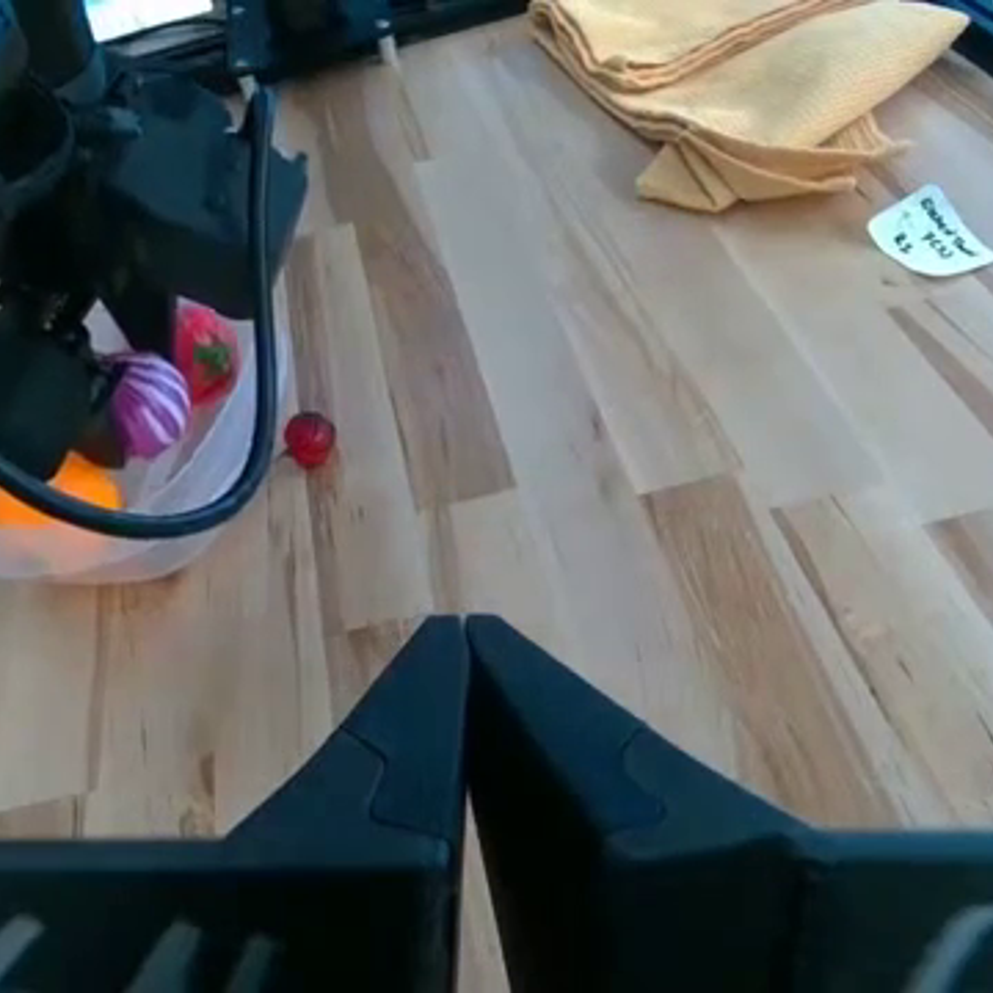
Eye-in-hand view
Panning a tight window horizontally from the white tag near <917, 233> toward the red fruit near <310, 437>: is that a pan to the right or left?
Left
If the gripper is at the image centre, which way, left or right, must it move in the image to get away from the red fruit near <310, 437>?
Right
